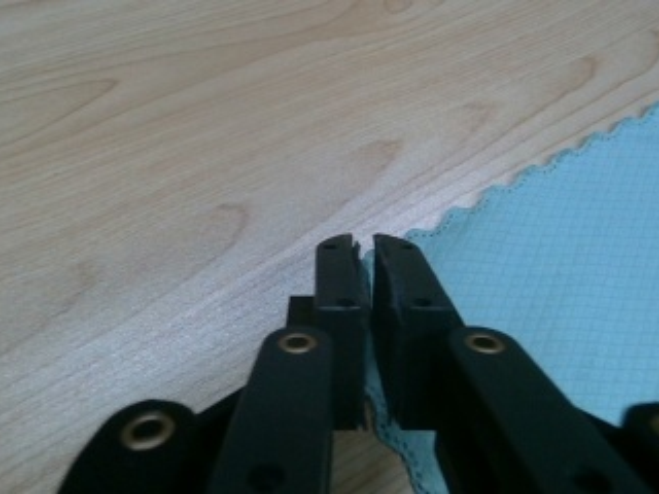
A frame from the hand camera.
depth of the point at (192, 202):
12.3 cm
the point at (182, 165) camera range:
12.9 cm
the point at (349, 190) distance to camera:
12.8 cm
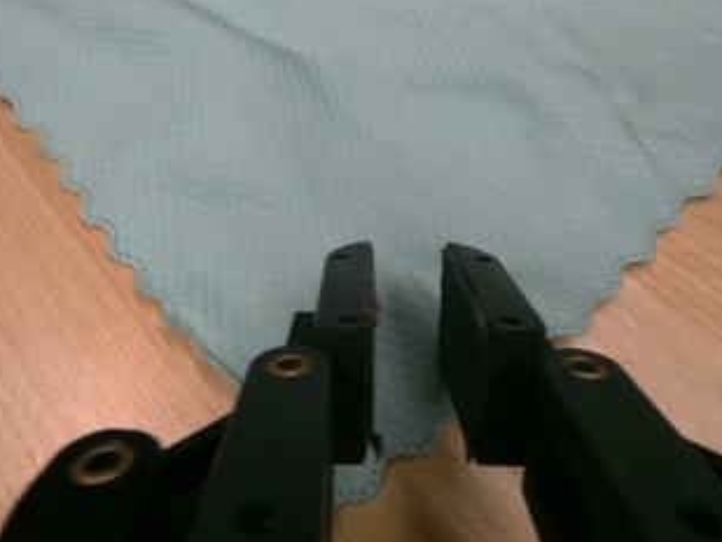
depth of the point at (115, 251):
12.3 cm
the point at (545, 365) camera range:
6.9 cm
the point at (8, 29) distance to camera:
15.8 cm
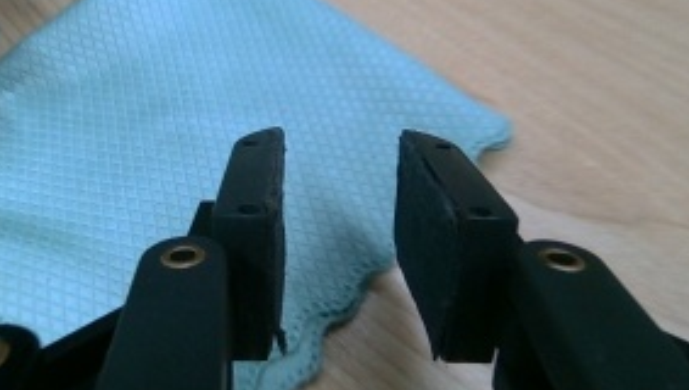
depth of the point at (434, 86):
13.1 cm
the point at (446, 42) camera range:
15.8 cm
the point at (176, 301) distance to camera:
6.1 cm
